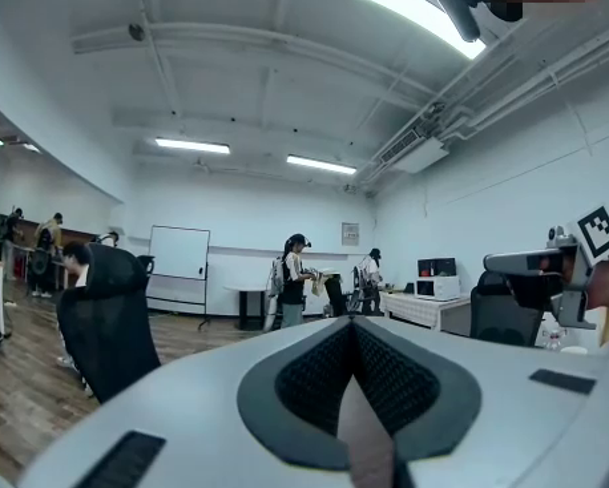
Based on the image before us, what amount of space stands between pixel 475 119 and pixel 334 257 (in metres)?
3.913

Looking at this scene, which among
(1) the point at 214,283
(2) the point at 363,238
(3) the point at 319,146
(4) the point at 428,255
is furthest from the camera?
(2) the point at 363,238

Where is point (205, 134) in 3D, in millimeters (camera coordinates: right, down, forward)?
(-1967, -1991, 3435)

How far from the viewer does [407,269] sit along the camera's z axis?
369.4cm

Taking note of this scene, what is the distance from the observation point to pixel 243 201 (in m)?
4.507

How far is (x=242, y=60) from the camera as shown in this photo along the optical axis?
185.1 cm

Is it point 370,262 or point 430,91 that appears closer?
point 430,91

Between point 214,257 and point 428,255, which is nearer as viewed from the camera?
point 428,255

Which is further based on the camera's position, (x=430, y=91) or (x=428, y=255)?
(x=428, y=255)

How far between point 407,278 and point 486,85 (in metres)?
3.587

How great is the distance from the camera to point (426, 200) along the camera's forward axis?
321.9 centimetres

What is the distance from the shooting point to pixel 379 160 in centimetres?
362.9

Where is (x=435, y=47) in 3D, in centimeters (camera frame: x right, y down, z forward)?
(141.2, -229.1, 134.1)

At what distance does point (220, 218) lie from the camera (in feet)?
14.393

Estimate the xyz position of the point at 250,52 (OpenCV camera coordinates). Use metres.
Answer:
(-0.751, -2.167, 1.756)

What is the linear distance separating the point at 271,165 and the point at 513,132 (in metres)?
4.435

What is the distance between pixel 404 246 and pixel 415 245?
333mm

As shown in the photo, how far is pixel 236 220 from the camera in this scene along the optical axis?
444.7cm

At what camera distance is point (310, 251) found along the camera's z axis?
468.9cm

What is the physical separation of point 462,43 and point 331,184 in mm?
3983

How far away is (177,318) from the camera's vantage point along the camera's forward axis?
151.88 inches

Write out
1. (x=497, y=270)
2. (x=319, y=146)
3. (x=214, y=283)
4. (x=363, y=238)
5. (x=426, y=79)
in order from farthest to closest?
(x=363, y=238) → (x=214, y=283) → (x=319, y=146) → (x=426, y=79) → (x=497, y=270)

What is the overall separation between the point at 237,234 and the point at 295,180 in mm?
1835
